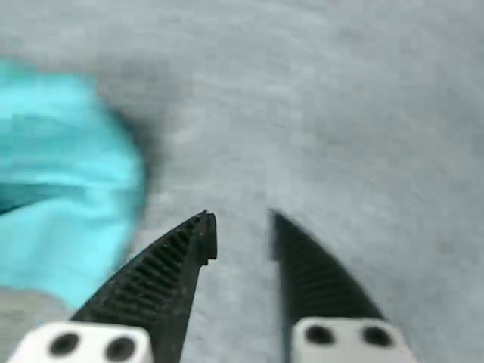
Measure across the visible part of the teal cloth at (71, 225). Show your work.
Real size ≈ 13.7 cm
Edge pixels: (71, 75), (71, 307)
Apparent size = 307 - 75 = 232 px
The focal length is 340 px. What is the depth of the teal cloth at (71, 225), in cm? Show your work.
Depth = focal length * real size / apparent size = 340 * 13.7 / 232 = 20.1 cm
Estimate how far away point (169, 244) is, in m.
0.11
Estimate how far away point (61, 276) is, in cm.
20.7
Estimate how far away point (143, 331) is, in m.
0.08
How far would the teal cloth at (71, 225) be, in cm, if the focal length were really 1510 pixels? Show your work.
Depth = focal length * real size / apparent size = 1510 * 13.7 / 232 = 89.2 cm
